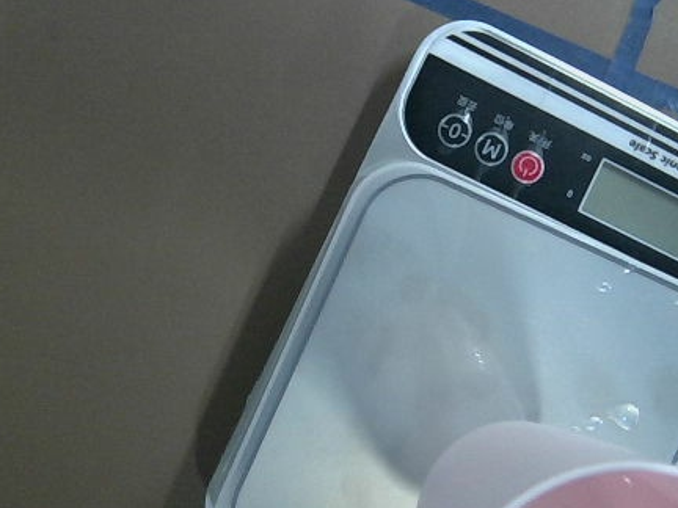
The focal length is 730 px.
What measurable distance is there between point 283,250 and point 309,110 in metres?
0.052

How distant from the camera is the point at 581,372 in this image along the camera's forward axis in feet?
0.820

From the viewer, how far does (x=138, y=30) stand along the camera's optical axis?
0.859ft

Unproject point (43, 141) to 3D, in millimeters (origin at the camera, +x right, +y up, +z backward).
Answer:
(-105, 40, -264)

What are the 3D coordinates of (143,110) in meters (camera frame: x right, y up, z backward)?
(-0.070, 0.052, -0.264)

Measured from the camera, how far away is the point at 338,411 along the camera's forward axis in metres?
0.246

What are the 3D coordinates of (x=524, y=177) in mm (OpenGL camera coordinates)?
(66, 27, -256)

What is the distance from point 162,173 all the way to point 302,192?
51 mm

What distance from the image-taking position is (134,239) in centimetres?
26.8

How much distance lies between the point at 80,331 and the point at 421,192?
5.24 inches

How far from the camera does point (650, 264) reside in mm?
260

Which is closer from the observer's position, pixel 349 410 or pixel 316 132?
pixel 349 410

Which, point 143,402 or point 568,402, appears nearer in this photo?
point 568,402

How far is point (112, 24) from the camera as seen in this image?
261 mm

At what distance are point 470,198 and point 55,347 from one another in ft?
0.516

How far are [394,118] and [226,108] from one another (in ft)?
0.203

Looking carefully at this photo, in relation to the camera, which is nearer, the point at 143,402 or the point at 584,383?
the point at 584,383

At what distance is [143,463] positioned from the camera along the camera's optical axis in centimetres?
27.6

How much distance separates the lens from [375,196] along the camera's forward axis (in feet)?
0.792

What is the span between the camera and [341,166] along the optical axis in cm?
27.0

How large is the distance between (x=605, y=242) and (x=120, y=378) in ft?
0.599
